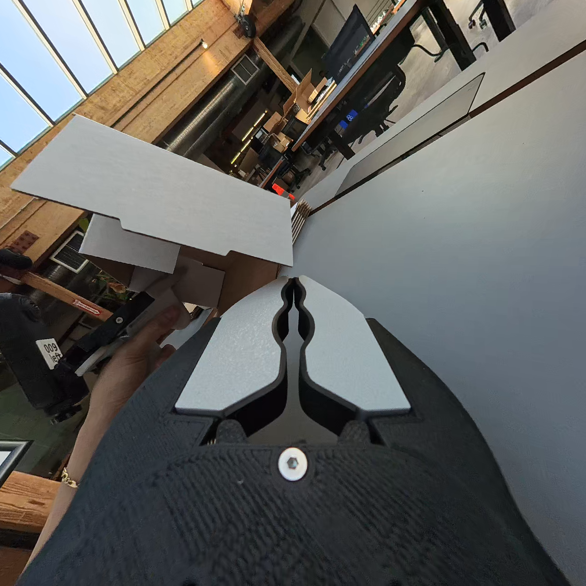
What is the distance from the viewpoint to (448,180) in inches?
9.65

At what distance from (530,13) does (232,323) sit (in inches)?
133.59

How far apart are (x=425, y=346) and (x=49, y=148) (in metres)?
0.21

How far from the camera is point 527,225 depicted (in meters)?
0.15

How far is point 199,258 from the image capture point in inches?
11.60

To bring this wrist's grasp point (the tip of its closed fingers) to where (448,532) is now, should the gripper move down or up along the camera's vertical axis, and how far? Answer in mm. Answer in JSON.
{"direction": "down", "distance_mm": 48}

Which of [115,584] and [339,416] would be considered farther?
[339,416]

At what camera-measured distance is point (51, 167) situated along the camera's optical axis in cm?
9.0

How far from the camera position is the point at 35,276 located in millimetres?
4075

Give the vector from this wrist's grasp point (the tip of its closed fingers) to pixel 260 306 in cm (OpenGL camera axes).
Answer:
(-1.4, -1.3, 4.3)

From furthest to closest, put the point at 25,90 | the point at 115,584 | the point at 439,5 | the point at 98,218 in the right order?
the point at 25,90 → the point at 439,5 → the point at 98,218 → the point at 115,584

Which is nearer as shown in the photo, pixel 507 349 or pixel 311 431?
pixel 507 349

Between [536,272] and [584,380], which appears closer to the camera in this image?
[584,380]

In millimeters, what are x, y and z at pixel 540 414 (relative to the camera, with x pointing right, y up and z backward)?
(103, -51, -102)

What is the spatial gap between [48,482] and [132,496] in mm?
1134

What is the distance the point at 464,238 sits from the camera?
186 millimetres

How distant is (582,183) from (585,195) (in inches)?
0.43

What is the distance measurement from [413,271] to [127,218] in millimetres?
202

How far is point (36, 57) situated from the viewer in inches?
152.59

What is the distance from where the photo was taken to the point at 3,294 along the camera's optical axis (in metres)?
0.23

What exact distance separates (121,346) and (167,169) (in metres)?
0.21

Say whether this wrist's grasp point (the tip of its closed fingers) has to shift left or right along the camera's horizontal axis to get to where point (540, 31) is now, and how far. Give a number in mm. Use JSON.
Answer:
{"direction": "right", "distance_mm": 276}

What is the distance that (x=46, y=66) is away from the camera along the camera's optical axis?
4032 mm

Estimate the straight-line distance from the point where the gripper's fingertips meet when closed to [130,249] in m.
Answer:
0.11

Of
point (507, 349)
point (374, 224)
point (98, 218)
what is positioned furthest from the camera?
point (374, 224)

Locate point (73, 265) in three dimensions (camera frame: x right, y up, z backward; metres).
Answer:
(-4.125, 0.507, -4.619)

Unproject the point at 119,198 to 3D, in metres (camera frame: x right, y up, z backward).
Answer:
(-0.067, 0.037, -0.095)
